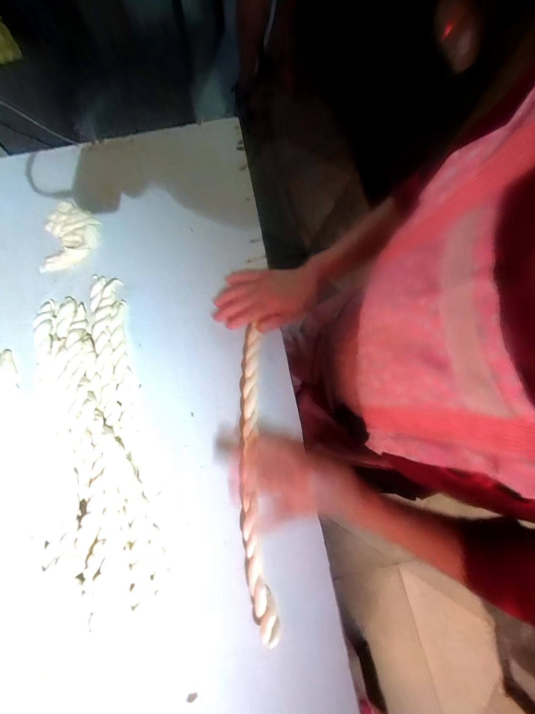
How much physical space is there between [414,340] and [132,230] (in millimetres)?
452

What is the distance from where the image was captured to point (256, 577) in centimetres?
33.9

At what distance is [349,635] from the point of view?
32.64 inches

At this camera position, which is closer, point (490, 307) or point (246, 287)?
point (490, 307)

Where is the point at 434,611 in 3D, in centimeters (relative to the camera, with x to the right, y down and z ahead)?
(56.3, 85.3, 88.7)

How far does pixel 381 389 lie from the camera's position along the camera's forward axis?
281 millimetres

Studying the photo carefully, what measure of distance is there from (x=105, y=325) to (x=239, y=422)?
24.6cm

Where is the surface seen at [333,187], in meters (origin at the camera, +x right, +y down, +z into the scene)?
(0.270, -0.692, 1.079)

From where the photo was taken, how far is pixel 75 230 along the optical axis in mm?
426

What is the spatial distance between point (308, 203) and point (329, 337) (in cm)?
84.1

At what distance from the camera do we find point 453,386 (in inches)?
8.20

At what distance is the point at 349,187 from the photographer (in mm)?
1121

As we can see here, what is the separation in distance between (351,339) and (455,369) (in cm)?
20.4

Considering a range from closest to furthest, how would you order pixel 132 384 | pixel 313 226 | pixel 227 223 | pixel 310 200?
pixel 132 384
pixel 227 223
pixel 310 200
pixel 313 226

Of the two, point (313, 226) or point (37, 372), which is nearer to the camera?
point (37, 372)

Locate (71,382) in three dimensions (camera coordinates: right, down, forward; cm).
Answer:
(-27.5, 3.6, 37.0)

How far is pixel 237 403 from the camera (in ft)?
1.29

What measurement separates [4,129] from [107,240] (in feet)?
5.10

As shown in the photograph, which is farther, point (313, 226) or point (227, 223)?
point (313, 226)

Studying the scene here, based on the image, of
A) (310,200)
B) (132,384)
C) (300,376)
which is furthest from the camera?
(310,200)

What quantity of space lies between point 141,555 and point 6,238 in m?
0.55

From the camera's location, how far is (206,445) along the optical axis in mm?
379

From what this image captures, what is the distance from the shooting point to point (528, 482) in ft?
0.54
